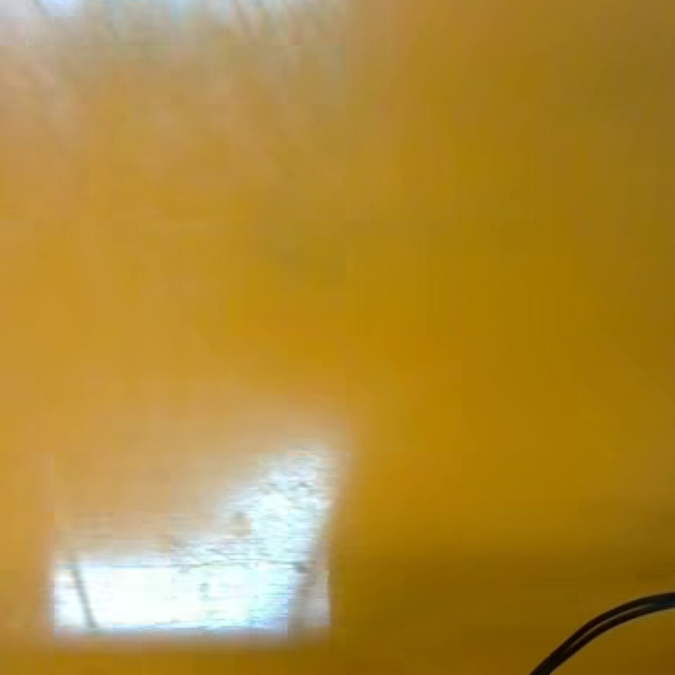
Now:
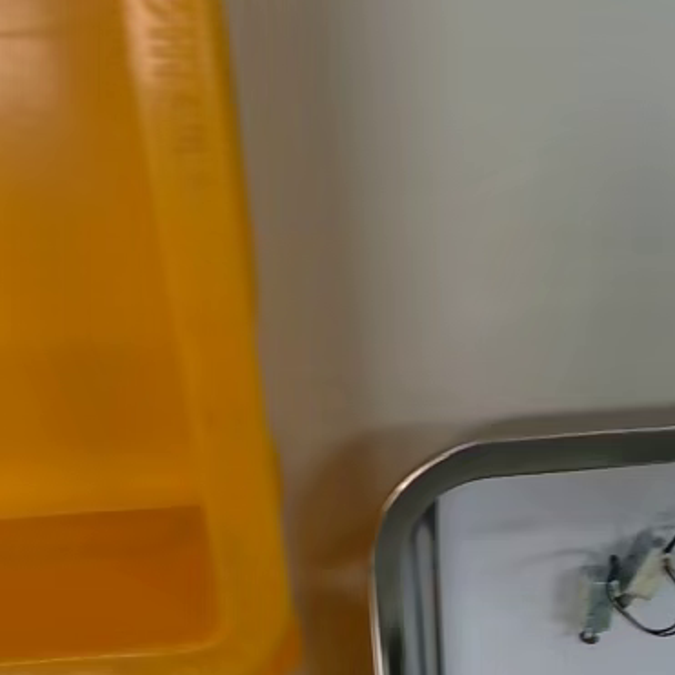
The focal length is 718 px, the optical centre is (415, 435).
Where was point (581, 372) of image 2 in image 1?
out of view
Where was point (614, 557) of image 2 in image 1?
out of view
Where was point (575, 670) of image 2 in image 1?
out of view
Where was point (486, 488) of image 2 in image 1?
out of view
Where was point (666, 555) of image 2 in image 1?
out of view
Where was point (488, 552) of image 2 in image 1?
out of view
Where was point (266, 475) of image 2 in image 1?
out of view
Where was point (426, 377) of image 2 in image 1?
out of view
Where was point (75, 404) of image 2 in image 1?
out of view
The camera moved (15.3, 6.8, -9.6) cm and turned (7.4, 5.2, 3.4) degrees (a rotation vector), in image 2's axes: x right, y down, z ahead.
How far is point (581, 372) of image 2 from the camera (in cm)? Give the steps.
In image 1: out of view, so can't triangulate
Estimated depth ≈ 22.9 cm
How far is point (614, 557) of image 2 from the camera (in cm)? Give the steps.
In image 1: out of view, so can't triangulate
Estimated depth ≈ 25.5 cm
